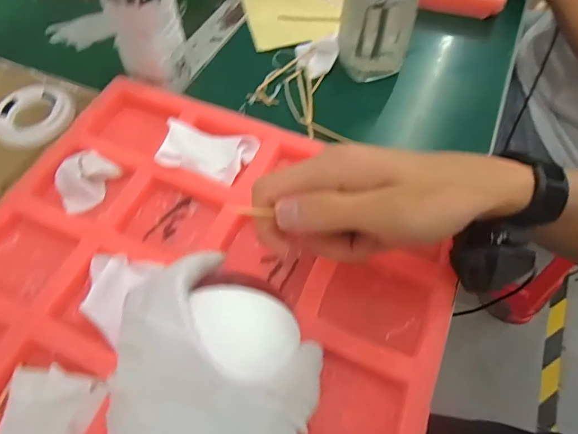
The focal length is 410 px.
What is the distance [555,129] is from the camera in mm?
604

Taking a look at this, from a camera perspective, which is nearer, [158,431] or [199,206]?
[158,431]

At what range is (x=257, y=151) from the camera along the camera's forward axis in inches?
13.25

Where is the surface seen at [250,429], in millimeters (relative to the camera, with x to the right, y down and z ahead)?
(-17, 91, 177)

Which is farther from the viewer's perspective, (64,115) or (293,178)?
(64,115)

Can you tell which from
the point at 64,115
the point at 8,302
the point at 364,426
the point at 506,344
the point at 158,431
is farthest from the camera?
the point at 506,344

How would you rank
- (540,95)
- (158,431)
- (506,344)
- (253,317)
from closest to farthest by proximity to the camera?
1. (158,431)
2. (253,317)
3. (540,95)
4. (506,344)

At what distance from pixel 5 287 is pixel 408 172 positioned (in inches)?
10.59

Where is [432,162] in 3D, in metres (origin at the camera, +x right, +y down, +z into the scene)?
(0.077, -0.030, 0.223)

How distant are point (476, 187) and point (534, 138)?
492 mm

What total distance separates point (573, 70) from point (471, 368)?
707 millimetres

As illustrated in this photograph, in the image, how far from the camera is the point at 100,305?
0.852 ft

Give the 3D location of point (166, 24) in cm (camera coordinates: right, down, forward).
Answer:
(-10.5, -16.5, 35.2)

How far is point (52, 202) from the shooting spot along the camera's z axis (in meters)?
0.31

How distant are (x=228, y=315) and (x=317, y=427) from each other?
0.293 feet

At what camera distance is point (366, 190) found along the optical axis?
20.6 cm

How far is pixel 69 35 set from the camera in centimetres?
36.1

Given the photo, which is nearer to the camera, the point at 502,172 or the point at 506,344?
the point at 502,172

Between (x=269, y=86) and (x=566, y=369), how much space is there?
101.7 centimetres

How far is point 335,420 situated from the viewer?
0.777 feet

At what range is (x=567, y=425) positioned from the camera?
91.9cm

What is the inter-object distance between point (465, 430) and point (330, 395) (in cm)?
27.3

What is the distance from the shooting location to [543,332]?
3.383 feet
